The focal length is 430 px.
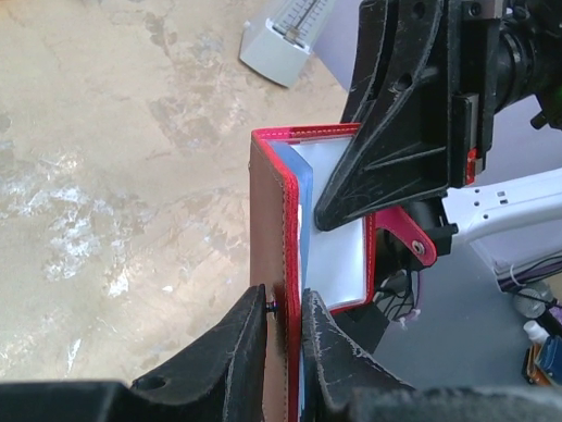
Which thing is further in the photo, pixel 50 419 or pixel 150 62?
pixel 150 62

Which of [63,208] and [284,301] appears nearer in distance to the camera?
[284,301]

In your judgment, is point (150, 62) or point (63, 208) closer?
point (63, 208)

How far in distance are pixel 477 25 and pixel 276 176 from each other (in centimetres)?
14.4

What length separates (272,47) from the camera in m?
0.631

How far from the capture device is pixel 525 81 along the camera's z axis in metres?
0.247

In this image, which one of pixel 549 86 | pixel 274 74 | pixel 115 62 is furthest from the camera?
pixel 274 74

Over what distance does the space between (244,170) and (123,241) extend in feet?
0.622

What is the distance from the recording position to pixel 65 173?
430mm

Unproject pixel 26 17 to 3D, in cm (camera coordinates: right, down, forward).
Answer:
(-27.8, -21.1, 48.4)

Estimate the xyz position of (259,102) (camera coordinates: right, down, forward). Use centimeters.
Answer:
(-3.1, -16.0, 63.9)

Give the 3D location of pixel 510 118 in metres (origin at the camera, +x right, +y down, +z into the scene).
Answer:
(0.381, -0.155, 0.683)

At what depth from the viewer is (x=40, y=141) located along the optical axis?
1.412ft

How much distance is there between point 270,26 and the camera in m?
0.618

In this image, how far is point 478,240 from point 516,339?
0.633 feet

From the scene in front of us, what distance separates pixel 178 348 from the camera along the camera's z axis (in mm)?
413

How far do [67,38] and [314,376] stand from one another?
1.786 feet

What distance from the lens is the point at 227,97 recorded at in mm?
608

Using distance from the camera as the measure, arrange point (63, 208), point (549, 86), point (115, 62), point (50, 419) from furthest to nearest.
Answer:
point (115, 62) > point (63, 208) > point (549, 86) > point (50, 419)

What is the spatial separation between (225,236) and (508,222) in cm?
32.9

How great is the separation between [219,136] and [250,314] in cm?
47.6

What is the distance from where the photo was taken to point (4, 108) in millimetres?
426

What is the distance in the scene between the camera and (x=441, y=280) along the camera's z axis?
2.257 feet
